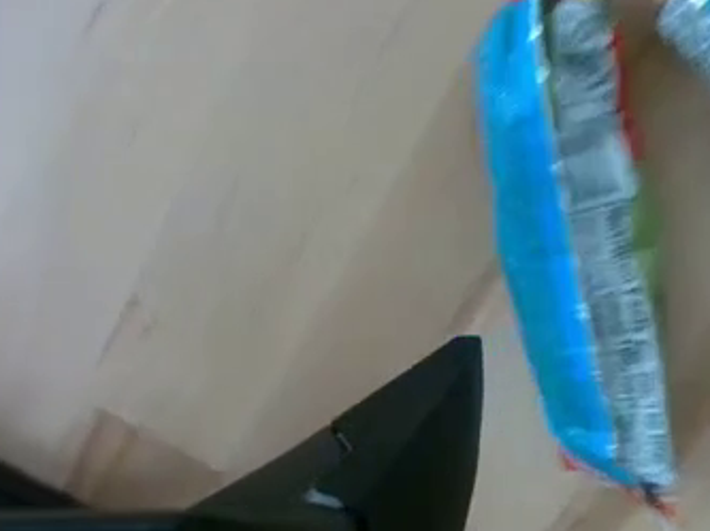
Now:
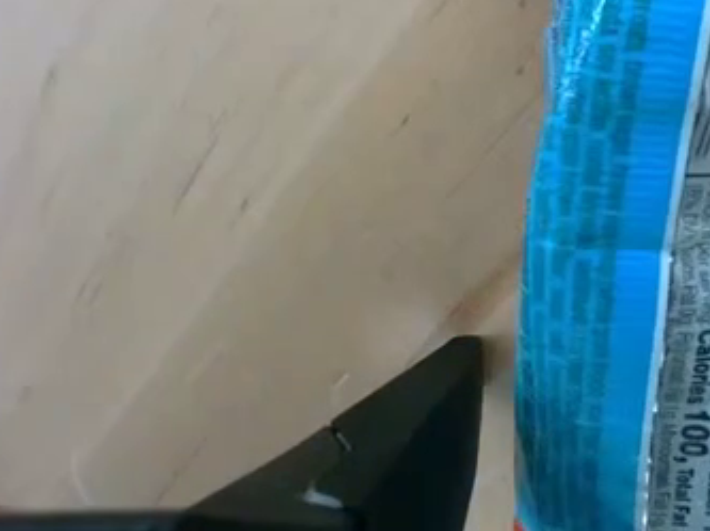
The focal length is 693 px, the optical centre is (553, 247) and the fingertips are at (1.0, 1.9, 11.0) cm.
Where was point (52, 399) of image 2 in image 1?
[226, 390]
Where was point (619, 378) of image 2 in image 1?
[571, 328]
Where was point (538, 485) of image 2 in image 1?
[549, 401]
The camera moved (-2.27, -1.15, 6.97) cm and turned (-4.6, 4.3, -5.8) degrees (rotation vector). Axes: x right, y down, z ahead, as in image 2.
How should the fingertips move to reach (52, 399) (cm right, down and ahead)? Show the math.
In image 1: (226, 390)
Lens distortion: small
Corrected for the turn = (226, 390) rotated by (4.6, -4.3, 5.8) degrees = (154, 300)
Parallax in x = 154 - 52 = 102 px
Pixels from centre = 154 - 553 = -399 px
Depth = (focal length * move right - pixels from centre * move ahead) / parallax = (693 * (-2.27) - (-399) * 6.97) / 102 = (-1573.11 - (-2781.03)) / 102 = 1207.92 / 102 = 11.8 cm
Right of the camera = (x - centre x) * depth / focal length = (52 - 553) * 11.8 / 693 = -8.5 cm
Down from the camera = (y - centre y) * depth / focal length = (399 - 247) * 11.8 / 693 = 2.6 cm
Offset = (right, down, depth) - fingertips = (-8.5, 2.6, 11.8) - (1.0, 1.9, 11.0) = (-9.5, 0.7, 0.8) cm
Between the fingers? no
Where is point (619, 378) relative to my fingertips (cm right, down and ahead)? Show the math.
In image 1: (571, 328)
Lens distortion: small
Corrected for the turn = (571, 328) rotated by (4.6, -4.3, 5.8) degrees = (514, 271)
Parallax in y = 271 - 378 = -107 px
Pixels from centre = 271 - 247 = 24 px
Depth = (focal length * move down - pixels from centre * move ahead) / parallax = (693 * (-1.15) - 24 * 6.97) / (-107) = (-796.95 - 167.28) / (-107) = -964.23 / (-107) = 9.0 cm
Right of the camera = (x - centre x) * depth / focal length = (619 - 553) * 9.0 / 693 = 0.9 cm
Down from the camera = (y - centre y) * depth / focal length = (378 - 247) * 9.0 / 693 = 1.7 cm
Offset = (right, down, depth) - fingertips = (0.9, 1.7, 9.0) - (1.0, 1.9, 11.0) = (-0.1, -0.2, -2.0) cm
Between the fingers? yes
